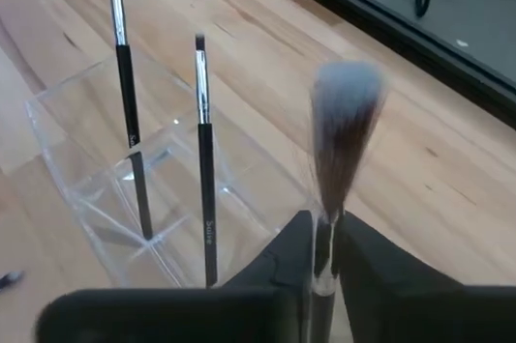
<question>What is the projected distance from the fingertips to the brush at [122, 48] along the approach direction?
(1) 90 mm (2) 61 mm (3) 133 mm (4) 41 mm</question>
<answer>2</answer>
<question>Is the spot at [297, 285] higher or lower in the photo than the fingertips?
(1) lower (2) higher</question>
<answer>1</answer>
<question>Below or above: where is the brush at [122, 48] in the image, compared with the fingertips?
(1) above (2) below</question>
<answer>1</answer>
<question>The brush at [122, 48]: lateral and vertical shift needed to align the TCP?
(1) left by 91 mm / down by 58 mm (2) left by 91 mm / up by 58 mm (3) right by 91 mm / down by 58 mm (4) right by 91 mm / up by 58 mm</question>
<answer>2</answer>
